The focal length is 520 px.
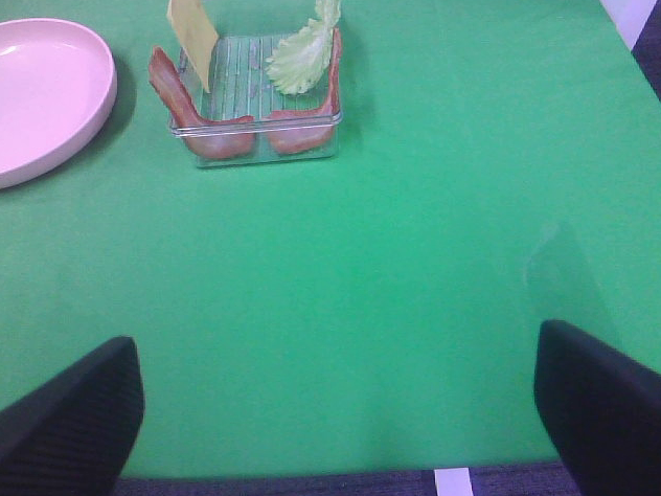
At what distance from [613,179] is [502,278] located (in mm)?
130

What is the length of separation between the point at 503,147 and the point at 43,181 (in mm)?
381

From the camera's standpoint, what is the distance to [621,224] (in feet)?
1.253

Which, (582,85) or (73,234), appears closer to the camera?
(73,234)

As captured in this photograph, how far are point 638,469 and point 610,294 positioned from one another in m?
0.300

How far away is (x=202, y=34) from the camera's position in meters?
0.492

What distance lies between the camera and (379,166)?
0.425m

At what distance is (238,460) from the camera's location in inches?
12.32

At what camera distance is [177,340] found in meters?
0.354

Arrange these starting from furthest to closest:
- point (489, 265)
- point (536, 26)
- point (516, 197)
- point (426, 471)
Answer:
point (536, 26) → point (516, 197) → point (489, 265) → point (426, 471)

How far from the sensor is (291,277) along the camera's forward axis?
375mm

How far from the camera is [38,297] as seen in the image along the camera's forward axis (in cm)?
37.8

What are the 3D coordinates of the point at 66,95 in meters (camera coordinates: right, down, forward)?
(-0.241, -0.139, 0.478)

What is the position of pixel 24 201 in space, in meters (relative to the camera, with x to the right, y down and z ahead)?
(-0.247, -0.038, 0.426)

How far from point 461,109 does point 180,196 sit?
251 millimetres

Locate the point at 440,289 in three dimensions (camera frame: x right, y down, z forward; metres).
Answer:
(0.076, 0.028, 0.363)

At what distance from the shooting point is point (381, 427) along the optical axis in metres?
0.317

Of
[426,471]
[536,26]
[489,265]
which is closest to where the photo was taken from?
[426,471]

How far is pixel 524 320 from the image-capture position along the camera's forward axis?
1.140 feet

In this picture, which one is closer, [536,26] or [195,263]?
[195,263]

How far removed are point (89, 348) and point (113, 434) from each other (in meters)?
0.277

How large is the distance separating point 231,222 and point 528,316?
0.224 metres

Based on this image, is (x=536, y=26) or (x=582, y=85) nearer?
(x=582, y=85)
